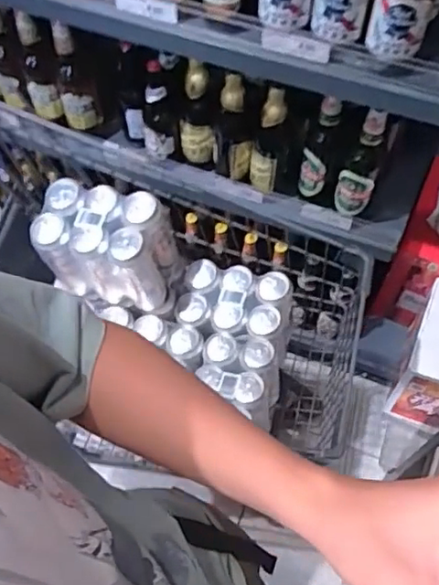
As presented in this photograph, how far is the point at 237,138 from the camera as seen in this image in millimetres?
1188

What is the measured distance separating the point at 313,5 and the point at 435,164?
0.720 m

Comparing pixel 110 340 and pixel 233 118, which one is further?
pixel 233 118

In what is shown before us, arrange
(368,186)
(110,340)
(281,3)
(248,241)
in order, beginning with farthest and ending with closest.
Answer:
(248,241) → (368,186) → (281,3) → (110,340)

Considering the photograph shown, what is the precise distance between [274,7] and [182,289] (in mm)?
455

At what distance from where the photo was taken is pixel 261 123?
1.128 metres

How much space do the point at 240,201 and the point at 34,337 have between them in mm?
943

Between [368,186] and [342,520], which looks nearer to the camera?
[342,520]

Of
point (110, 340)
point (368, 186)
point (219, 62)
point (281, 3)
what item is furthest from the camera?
point (368, 186)

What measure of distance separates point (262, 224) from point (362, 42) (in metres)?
0.486

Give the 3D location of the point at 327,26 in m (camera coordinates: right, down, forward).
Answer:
(0.154, -0.370, 0.892)

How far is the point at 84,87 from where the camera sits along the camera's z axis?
122.1 cm

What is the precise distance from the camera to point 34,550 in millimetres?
254

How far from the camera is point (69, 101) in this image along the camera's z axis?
1.249m

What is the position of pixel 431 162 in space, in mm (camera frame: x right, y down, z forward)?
(510, -306, 1467)

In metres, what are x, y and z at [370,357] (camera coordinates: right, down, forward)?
(0.408, 0.180, 1.561)

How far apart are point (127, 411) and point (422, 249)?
3.695 feet

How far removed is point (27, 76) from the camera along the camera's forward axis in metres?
1.241

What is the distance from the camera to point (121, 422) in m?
0.393

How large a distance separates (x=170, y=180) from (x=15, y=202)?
0.359 m

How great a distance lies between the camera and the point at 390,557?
0.871 feet

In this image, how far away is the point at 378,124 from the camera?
3.352 ft
